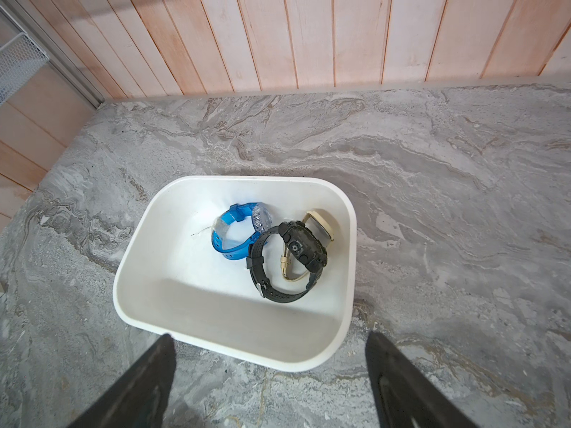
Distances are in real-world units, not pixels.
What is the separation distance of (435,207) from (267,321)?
222mm

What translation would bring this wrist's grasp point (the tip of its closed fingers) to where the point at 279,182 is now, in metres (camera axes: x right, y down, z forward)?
(-0.004, -0.082, 0.171)

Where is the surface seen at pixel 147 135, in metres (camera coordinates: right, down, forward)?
(-0.286, -0.151, 0.479)

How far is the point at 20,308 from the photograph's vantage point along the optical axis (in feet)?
1.149

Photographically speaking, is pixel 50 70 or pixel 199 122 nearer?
pixel 199 122

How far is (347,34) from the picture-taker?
361 millimetres

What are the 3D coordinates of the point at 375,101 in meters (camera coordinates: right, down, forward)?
(0.138, -0.162, 0.375)

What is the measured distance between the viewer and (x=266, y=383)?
0.239m

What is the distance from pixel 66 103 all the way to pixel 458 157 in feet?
2.577

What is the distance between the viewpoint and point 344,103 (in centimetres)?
38.8

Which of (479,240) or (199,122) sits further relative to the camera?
(199,122)

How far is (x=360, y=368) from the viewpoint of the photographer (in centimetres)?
22.8

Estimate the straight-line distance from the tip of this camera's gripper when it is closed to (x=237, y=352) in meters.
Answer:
0.116

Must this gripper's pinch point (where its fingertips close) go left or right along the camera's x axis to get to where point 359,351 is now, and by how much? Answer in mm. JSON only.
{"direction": "right", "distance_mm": 74}

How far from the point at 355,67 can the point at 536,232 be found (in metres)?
0.310

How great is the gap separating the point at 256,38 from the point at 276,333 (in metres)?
0.424

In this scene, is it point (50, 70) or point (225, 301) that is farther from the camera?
point (50, 70)

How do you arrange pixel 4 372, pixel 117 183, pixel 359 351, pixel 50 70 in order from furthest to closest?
pixel 50 70 → pixel 117 183 → pixel 4 372 → pixel 359 351

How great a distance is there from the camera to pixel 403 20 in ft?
1.086

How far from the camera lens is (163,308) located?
269 mm

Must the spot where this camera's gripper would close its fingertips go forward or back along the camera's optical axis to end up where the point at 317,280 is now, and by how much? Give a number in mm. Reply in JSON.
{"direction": "forward", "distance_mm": 149}

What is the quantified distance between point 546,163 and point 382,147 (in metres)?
0.166

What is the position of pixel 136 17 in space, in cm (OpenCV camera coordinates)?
(-27.2, -33.4, 41.8)

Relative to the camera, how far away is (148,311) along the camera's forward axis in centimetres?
25.4

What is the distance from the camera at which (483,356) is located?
0.214 m

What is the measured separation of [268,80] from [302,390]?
1.487 feet

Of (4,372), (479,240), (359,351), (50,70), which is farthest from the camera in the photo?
(50,70)
